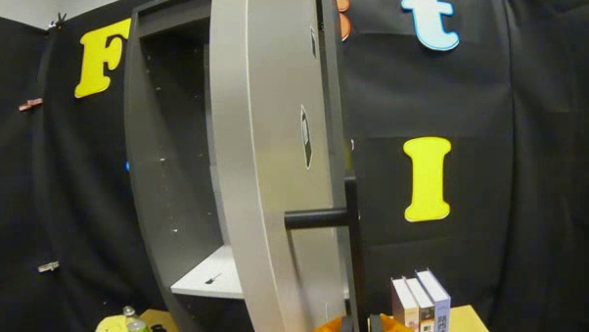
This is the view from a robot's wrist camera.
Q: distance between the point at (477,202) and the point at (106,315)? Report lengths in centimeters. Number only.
145.1

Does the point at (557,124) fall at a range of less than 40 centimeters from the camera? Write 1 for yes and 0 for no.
0

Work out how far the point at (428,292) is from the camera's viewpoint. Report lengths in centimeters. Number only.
58.7

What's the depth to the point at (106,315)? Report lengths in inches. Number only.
37.8

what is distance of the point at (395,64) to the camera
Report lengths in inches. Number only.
36.2

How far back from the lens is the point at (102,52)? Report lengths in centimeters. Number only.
102.2

